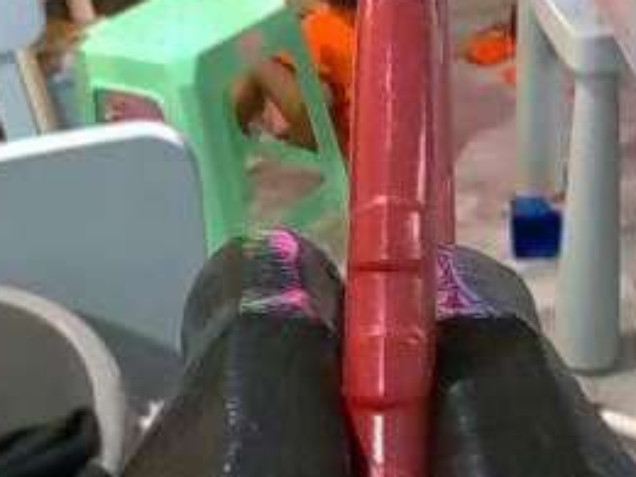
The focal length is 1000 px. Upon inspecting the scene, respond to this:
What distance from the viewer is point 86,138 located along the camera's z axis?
587 mm

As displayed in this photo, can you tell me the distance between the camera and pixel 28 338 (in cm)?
54.4

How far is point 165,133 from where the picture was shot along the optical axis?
59.5 cm

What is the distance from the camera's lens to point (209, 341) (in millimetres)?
74

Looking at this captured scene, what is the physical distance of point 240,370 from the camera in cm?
6.8

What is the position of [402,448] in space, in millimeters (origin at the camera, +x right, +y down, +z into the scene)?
(6, 14, 66)

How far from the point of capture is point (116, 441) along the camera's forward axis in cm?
43.6

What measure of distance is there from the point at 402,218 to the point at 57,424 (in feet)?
1.34

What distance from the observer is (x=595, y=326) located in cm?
124.2

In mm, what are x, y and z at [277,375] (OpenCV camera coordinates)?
(-3, 9, 67)

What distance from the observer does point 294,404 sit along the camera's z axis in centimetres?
6.5

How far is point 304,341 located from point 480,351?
0.01 metres

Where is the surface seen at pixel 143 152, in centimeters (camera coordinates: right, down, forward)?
(-10.7, -5.1, 59.0)

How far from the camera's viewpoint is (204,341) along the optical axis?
0.247 feet

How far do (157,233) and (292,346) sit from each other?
550 mm
